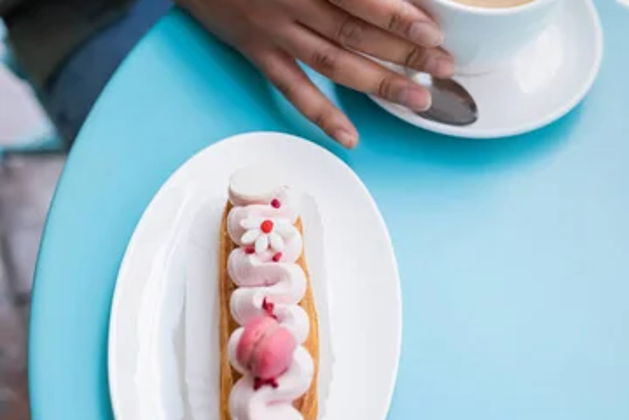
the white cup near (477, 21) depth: 68.4 cm
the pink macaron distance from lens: 63.1 cm
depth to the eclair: 64.0 cm
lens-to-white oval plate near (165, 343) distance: 67.4 cm
